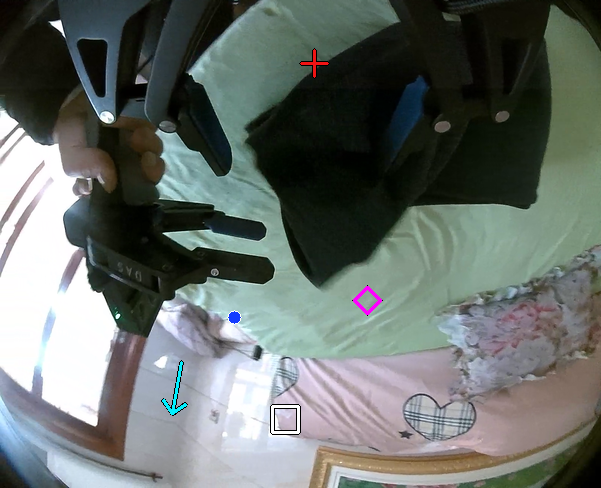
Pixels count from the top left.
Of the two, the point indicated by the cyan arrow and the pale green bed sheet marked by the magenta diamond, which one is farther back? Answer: The more distant is the point indicated by the cyan arrow.
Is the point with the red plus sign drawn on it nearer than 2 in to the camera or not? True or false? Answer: False
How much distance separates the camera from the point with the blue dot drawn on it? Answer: Around 24.8 in.
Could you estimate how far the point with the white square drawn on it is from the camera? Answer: 27.1 in, roughly.
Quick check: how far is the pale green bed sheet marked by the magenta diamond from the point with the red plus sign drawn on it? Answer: It's about 15.3 in.
